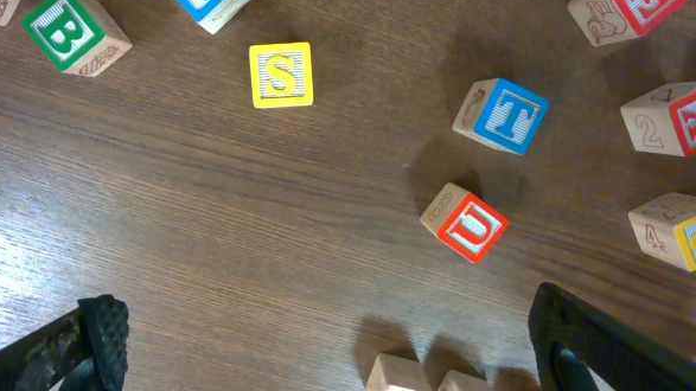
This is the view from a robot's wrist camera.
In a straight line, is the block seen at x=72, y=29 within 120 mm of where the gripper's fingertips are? No
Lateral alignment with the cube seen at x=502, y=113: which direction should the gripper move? Right
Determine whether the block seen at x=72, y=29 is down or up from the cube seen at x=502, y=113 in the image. Up
